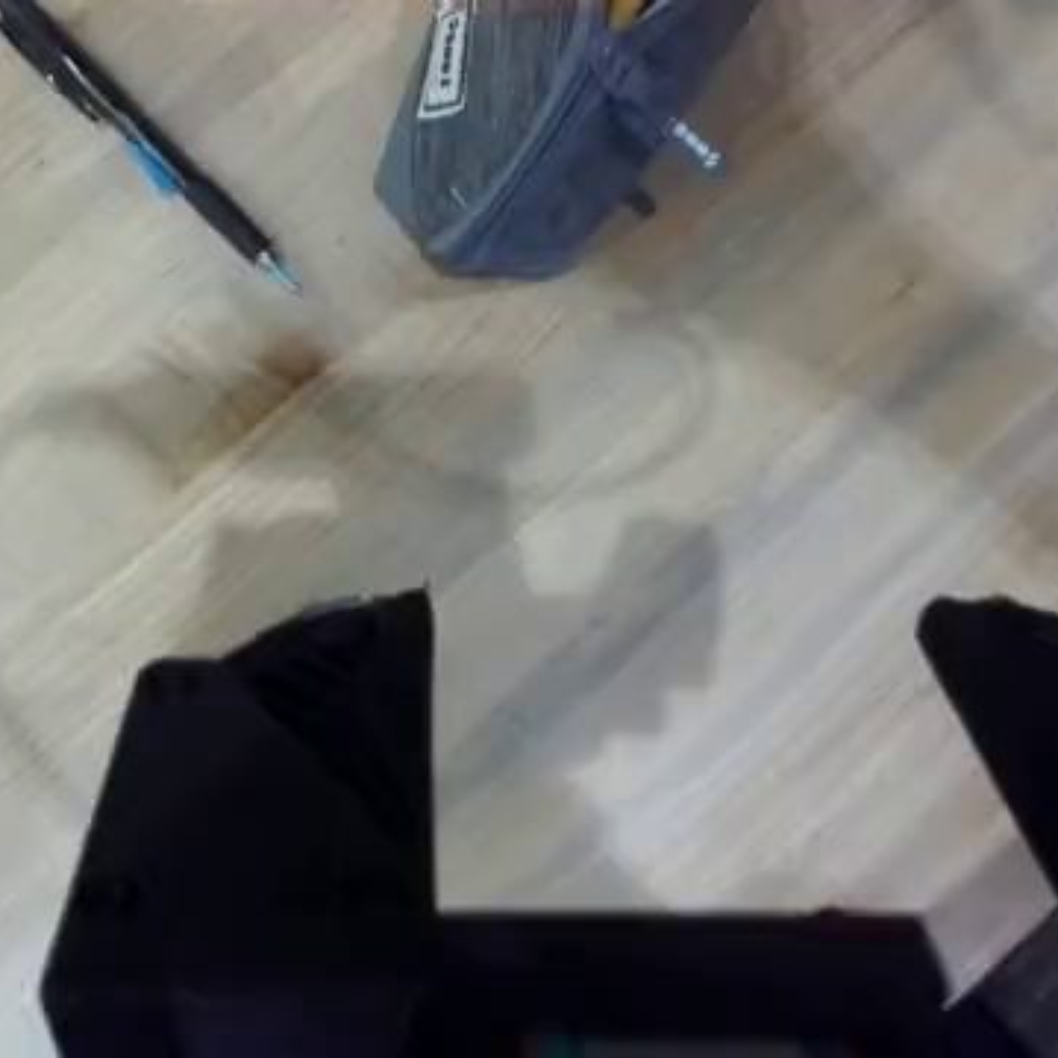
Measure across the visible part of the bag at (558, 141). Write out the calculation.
Physical size ≈ 10.9 cm
Edges: (386, 141), (706, 141)
Apparent size = 706 - 386 = 320 px
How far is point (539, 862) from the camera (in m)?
0.410
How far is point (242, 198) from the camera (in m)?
0.384
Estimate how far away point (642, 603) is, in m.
0.412
